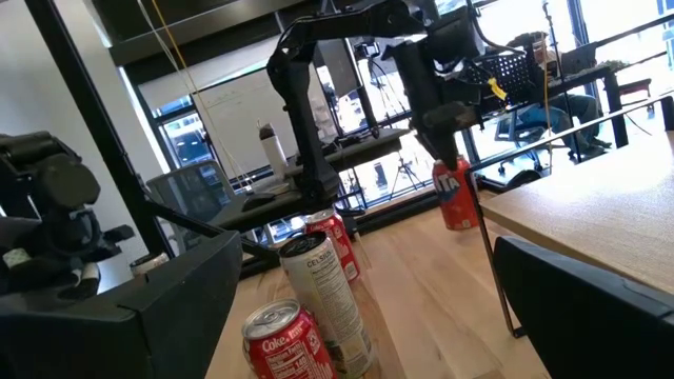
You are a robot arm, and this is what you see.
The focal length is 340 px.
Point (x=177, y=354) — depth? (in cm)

7.1 cm

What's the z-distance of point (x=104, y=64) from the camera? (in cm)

313.8 cm

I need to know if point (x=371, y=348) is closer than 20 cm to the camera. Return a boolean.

false

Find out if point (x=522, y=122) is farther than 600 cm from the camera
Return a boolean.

false

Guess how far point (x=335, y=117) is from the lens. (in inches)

128.0 in

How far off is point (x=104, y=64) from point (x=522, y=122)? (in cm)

401.2 cm

